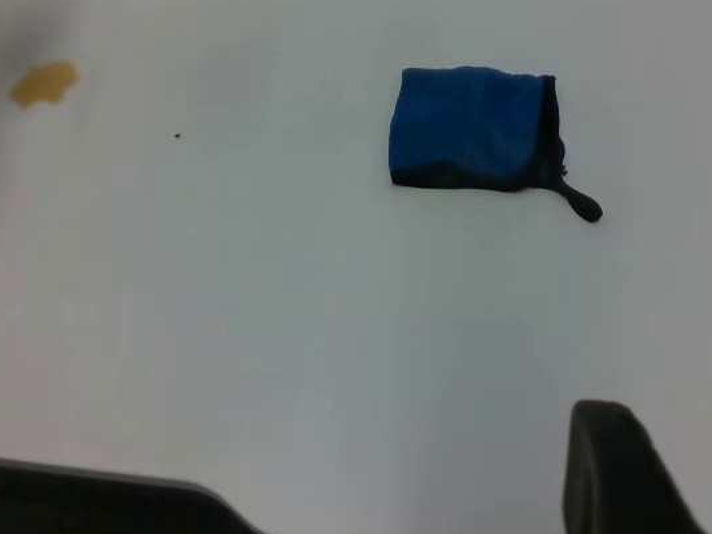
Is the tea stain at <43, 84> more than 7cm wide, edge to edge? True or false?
false
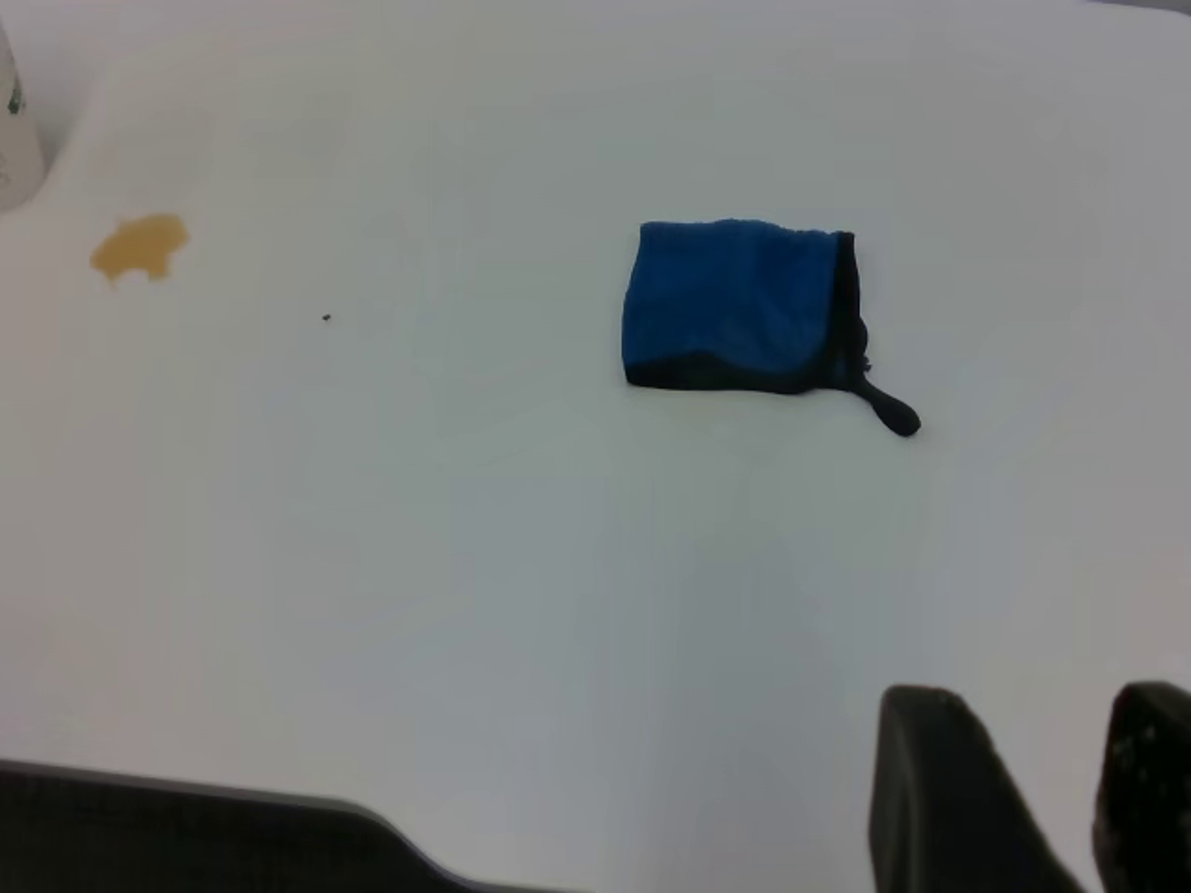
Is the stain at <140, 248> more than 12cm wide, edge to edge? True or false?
false
